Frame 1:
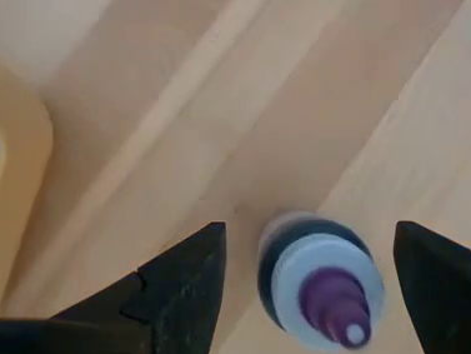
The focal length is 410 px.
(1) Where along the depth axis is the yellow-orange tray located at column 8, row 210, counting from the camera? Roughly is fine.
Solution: Roughly 0.16 metres
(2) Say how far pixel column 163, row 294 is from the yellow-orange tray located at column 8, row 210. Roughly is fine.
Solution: Roughly 0.12 metres
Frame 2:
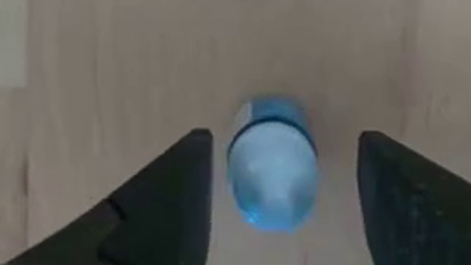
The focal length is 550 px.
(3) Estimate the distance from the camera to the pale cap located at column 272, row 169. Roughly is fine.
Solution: Roughly 0.10 metres
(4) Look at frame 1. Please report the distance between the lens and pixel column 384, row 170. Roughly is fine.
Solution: Roughly 0.19 metres
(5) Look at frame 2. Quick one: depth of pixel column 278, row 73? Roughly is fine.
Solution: Roughly 0.13 metres
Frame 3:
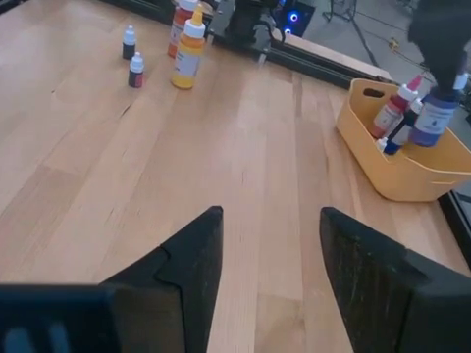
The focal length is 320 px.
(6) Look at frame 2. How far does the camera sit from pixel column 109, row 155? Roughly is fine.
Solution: Roughly 0.14 metres
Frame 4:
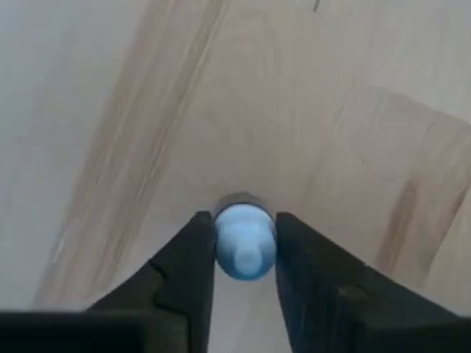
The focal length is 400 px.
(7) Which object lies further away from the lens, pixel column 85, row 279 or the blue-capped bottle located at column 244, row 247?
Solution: Pixel column 85, row 279
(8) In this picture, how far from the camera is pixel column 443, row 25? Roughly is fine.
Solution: Roughly 0.13 metres
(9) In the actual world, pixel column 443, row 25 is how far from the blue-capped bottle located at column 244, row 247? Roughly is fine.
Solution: Roughly 0.09 metres
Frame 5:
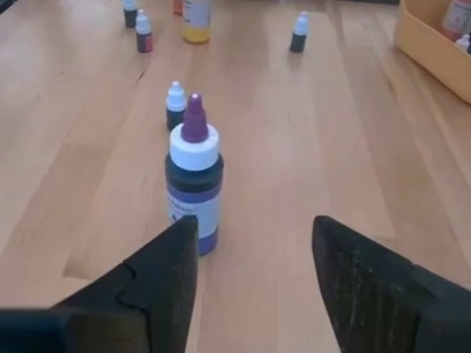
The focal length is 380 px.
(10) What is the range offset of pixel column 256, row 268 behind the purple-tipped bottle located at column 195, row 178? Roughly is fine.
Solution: Roughly 0.05 metres
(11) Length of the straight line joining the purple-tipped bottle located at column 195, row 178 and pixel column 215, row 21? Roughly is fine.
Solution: Roughly 0.38 metres
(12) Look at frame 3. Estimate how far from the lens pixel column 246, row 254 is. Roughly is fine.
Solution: Roughly 0.31 metres
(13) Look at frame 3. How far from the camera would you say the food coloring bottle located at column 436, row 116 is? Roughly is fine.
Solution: Roughly 0.38 metres
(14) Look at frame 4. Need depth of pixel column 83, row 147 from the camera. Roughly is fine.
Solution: Roughly 0.13 metres
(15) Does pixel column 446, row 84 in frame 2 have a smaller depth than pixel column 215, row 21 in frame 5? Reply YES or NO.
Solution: YES
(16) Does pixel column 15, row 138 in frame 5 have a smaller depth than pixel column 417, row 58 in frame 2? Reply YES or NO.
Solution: NO
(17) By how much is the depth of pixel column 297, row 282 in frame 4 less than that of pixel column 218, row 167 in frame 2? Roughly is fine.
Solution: 0.05 metres
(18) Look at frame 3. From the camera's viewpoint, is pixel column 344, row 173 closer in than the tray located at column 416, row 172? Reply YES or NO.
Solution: NO
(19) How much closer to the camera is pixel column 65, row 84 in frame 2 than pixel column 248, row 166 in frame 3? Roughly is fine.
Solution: 0.26 metres
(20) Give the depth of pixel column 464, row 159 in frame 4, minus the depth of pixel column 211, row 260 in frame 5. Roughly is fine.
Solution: -0.12 metres
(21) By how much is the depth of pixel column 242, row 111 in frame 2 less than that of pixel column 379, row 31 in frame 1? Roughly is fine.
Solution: 0.07 metres
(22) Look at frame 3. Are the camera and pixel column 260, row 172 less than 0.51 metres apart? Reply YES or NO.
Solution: YES
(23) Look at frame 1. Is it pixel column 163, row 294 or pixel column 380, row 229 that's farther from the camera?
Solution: Pixel column 380, row 229
